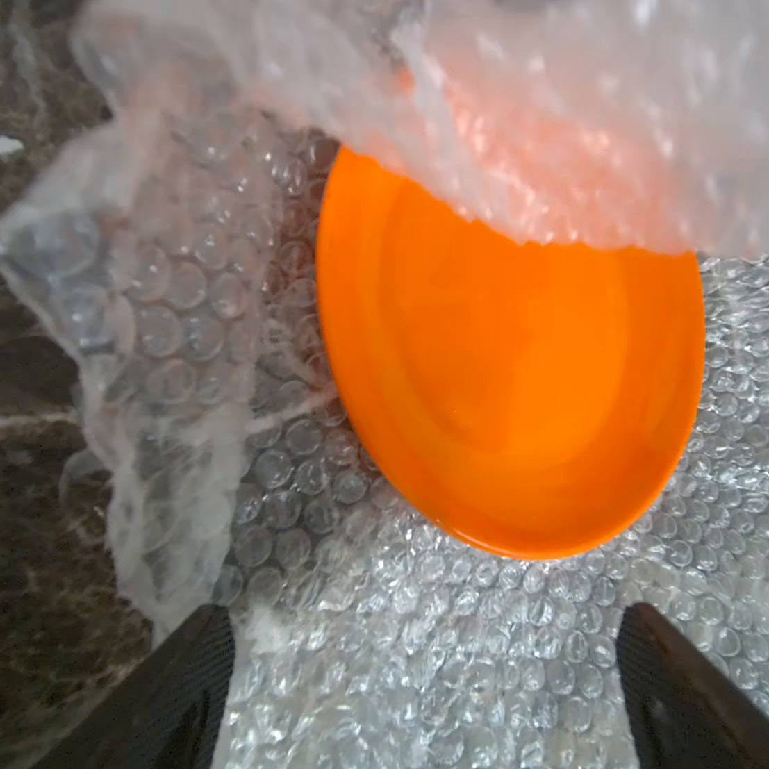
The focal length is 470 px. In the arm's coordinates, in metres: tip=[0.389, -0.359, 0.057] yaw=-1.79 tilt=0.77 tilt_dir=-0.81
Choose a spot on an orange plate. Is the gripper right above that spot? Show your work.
Orange plate: at (518, 362)
Where the gripper would land: (354, 580)
Gap right in the picture: about 0.052 m
Gap up in the picture: about 0.060 m
Picture right, in the arm's axes = (cos(yaw), sin(yaw)) = (cos(-1.79), sin(-1.79)) = (-0.217, -0.976)
Picture up, in the arm's axes = (-sin(yaw), cos(yaw)) = (0.976, -0.217)
Move = gap right * picture right + gap up * picture up = 0.052 * (-0.217, -0.976) + 0.060 * (0.976, -0.217) = (0.047, -0.064) m
New position = tip + move = (0.389, -0.359) + (0.047, -0.064) = (0.436, -0.423) m
Length of the move = sqrt(0.047^2 + (-0.064)^2) = 0.079 m
Lined up (within 0.02 m)? 0.079 >= 0.02, so no
